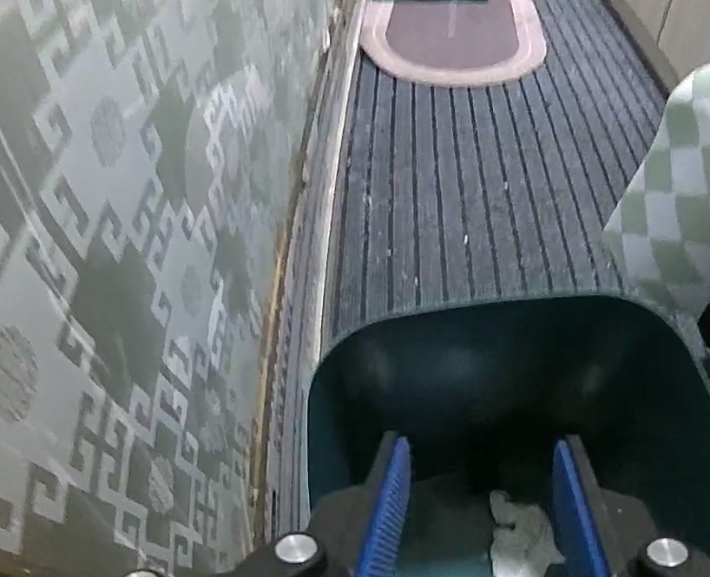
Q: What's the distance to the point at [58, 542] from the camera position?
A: About 0.152 m
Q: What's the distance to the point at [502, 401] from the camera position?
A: About 0.378 m
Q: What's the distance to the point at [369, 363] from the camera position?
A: About 0.312 m
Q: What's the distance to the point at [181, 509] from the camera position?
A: About 0.258 m
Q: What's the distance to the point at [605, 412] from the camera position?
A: About 0.352 m
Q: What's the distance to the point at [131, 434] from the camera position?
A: About 0.219 m
